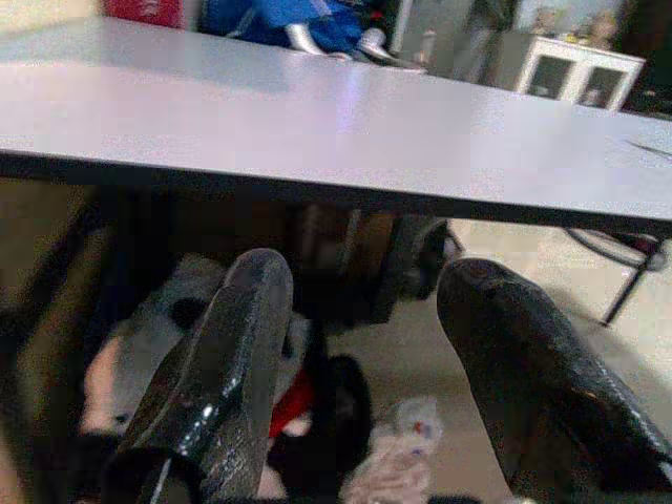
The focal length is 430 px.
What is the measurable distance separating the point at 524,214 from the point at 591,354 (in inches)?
12.51

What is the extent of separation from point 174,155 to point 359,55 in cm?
85.0

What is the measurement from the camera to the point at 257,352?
68 mm

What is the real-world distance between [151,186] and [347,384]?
2.128 ft

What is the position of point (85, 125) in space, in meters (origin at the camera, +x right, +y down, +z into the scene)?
(-0.180, -0.087, 0.306)

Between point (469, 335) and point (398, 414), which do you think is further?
point (398, 414)

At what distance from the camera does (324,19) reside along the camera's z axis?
0.960m

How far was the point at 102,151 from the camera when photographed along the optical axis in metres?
0.273

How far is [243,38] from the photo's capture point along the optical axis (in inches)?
36.47

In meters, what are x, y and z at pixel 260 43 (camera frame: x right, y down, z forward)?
(-0.163, -0.445, 0.931)

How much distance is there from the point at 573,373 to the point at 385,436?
0.875 meters

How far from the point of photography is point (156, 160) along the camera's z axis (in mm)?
279

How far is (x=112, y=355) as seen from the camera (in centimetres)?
64.8

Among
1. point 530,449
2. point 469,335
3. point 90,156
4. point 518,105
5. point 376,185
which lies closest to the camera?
point 530,449

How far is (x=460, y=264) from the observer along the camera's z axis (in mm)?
99

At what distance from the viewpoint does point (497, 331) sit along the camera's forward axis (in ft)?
0.245

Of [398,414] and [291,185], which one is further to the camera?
[398,414]

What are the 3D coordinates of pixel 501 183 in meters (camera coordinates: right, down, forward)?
(0.150, -0.057, 0.384)

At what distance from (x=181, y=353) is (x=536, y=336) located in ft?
0.182

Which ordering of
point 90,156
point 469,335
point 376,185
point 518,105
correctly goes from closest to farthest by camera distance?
point 469,335 → point 90,156 → point 376,185 → point 518,105

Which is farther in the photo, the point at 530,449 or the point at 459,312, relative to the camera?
the point at 459,312

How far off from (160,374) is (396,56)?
116.0 cm

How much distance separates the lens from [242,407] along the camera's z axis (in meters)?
0.061
